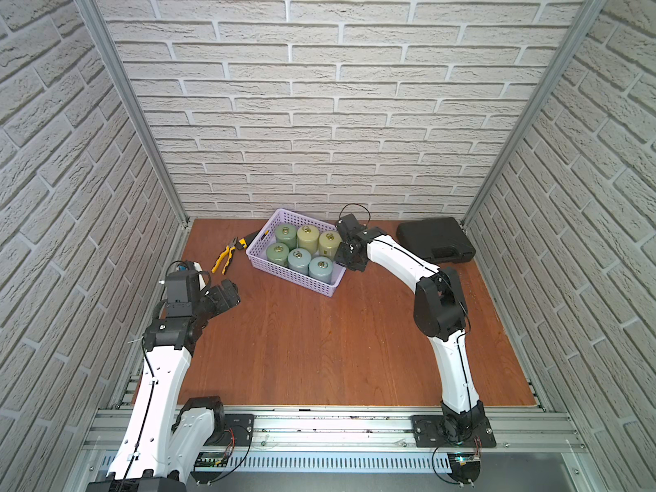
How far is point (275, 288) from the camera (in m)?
1.024
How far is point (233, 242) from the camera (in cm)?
113.1
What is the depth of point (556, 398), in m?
0.820
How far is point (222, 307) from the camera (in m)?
0.690
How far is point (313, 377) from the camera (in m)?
0.843
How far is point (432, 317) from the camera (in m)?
0.581
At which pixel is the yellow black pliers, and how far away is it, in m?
(235, 244), 1.128 m
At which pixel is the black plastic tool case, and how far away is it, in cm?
(442, 240), 108.9 cm
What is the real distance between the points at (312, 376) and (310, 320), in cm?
17.5
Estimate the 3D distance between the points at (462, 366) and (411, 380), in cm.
24.7
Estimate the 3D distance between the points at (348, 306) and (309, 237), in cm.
27.7
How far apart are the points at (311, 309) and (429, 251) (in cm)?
46.5
